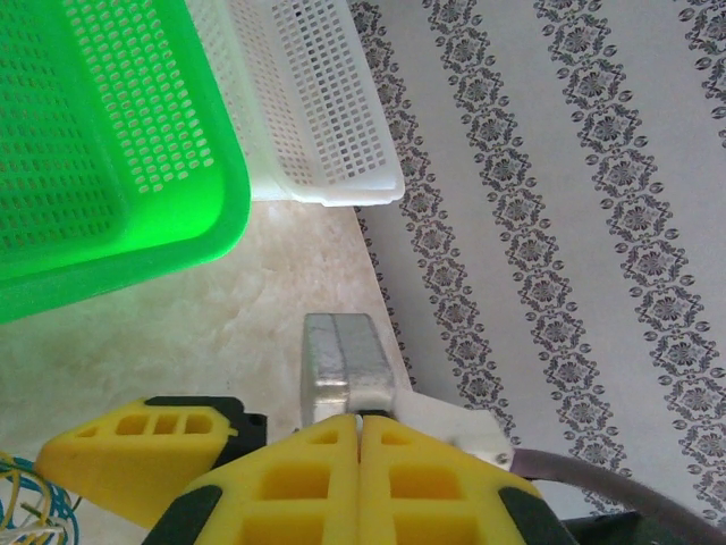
Can you tell if the surface at (182, 70) is more than 50 centimeters away from the camera? Return JSON.

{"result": false}

Can you tell if the surface at (411, 345) is more than 51 centimeters away from the camera? Return JSON.

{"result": true}

Can you tell if the surface at (69, 204) is more than 10 centimeters away from the camera? Return JSON.

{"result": true}

Can you tell if the surface at (238, 74) is more than 25 centimeters away from the camera? Return JSON.

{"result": true}

